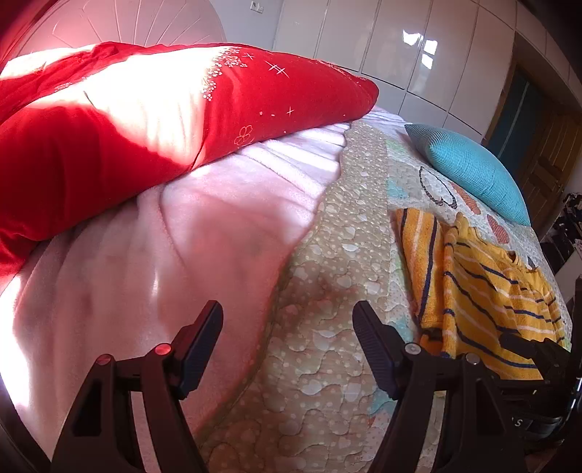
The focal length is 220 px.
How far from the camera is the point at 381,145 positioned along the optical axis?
455mm

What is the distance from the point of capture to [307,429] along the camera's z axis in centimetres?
10.0

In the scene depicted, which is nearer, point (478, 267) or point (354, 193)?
point (478, 267)

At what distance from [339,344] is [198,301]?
10.7 cm

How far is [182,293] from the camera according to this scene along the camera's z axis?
0.497 feet

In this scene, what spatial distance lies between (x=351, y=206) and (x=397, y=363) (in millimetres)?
212

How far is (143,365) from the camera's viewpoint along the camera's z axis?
5.9 centimetres

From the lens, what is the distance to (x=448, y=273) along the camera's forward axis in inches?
6.70

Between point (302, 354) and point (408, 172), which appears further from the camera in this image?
point (408, 172)

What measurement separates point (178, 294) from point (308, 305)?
9.9 centimetres

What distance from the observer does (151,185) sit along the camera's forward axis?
0.208 m

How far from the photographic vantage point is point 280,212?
0.789 feet

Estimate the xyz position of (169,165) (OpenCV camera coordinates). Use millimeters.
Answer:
(-128, -85, 207)

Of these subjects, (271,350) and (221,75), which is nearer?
(271,350)

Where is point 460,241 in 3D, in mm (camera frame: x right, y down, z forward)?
(219, -3, 223)

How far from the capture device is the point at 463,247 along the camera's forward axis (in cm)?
21.3

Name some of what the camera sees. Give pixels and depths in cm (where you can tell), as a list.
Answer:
- quilted bed [327, 382]: 12.4 cm
- red duvet [109, 127]

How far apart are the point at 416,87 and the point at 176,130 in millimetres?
2044
